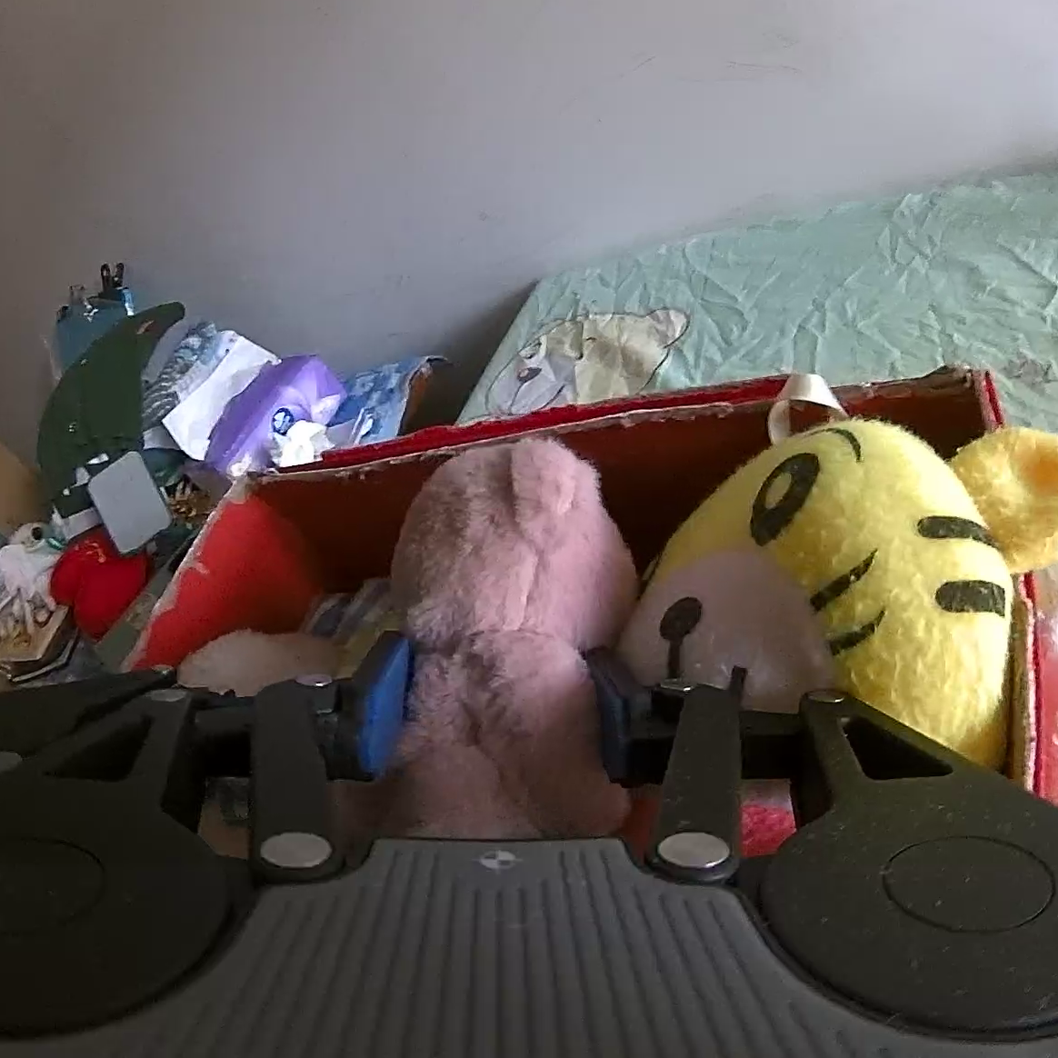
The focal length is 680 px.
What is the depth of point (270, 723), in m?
0.079
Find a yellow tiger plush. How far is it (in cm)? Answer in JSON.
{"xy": [856, 563], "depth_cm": 9.5}
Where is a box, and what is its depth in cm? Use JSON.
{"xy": [285, 539], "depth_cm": 30.2}
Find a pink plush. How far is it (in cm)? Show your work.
Position in the image: (513, 563)
Endpoints: (409, 635), (611, 642)
Size in the image = sqrt((611 - 409)**2 + (642 - 635)**2) = 202 px
Actual size ~ 4.0 cm
Distance = focal length * actual size / size in the image = 680 * 4.0 / 202 = 13.5 cm
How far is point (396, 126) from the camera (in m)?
0.534
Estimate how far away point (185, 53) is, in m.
0.514
